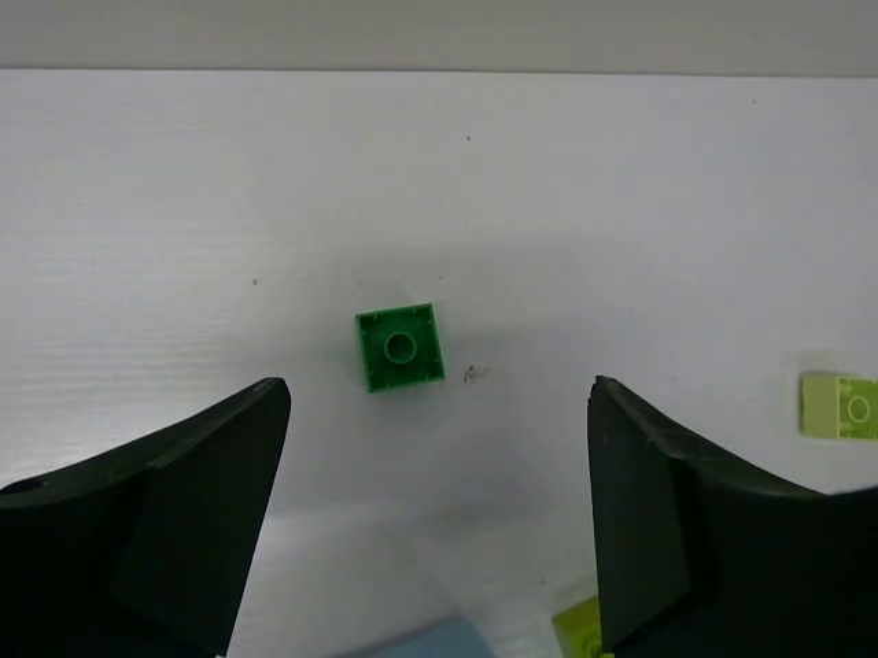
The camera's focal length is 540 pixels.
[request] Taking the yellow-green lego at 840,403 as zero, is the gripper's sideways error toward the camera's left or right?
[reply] Left
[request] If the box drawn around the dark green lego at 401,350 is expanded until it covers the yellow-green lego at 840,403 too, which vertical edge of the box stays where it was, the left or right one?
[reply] Left
